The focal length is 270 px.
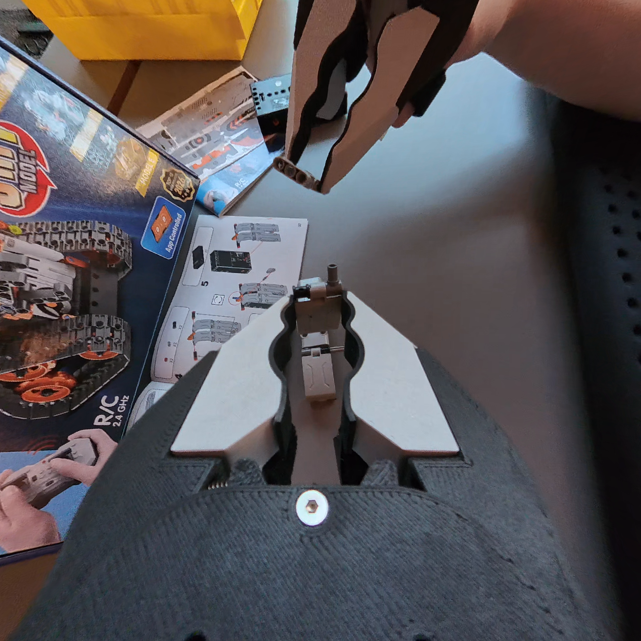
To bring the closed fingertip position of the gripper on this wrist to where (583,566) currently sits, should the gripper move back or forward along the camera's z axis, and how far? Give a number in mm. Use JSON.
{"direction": "forward", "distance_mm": 33}

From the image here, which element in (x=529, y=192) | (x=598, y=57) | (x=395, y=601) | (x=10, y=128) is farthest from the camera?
(x=529, y=192)

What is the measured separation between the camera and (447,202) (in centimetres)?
27.9

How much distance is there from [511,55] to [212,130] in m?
0.31

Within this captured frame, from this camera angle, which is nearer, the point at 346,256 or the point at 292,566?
the point at 292,566

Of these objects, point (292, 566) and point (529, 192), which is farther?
point (529, 192)

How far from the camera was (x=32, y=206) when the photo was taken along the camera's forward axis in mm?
181

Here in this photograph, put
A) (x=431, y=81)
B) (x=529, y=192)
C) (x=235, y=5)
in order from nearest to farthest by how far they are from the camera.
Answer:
(x=431, y=81)
(x=529, y=192)
(x=235, y=5)

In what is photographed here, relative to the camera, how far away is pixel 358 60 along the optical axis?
0.18 metres

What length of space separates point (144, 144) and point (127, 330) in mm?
165

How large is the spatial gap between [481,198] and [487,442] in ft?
0.95

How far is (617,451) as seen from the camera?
0.19 metres

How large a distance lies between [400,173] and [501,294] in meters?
0.17

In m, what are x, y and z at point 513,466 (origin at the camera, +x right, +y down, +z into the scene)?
(0.043, 0.033, 0.060)

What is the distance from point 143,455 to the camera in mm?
63

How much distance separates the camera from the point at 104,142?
21.5 centimetres

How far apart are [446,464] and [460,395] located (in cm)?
2.3

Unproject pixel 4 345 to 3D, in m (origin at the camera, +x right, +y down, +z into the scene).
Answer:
(-0.197, 0.016, 0.168)

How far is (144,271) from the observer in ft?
0.75

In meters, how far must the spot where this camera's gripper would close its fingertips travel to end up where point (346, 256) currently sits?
0.13

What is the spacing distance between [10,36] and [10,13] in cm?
26.3

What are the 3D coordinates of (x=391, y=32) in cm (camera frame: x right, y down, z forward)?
(3.8, -15.5, 14.4)

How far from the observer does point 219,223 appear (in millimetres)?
295

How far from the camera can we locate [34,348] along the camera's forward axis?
0.583 feet

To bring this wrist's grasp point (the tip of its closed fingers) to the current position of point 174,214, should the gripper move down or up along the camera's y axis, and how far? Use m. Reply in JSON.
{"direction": "up", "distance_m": 0.085}

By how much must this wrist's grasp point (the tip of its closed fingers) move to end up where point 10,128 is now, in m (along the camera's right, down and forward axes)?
(-0.203, -0.112, 0.024)

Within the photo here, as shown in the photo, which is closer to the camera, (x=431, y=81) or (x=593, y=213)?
(x=431, y=81)
